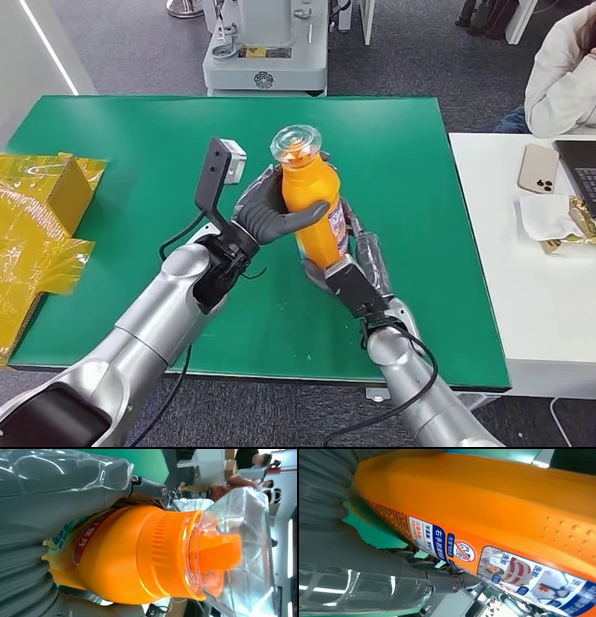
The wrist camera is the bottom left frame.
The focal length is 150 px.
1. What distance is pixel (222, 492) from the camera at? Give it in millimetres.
Roughly 2106 millimetres from the viewpoint.
